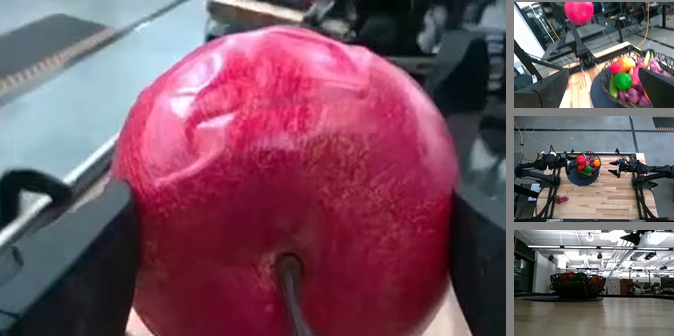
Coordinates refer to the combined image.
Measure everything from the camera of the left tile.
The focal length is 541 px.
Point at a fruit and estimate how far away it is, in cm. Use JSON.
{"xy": [288, 209], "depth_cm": 9.6}
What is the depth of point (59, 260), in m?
0.071
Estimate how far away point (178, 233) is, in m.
0.097
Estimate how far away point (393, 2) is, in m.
0.421
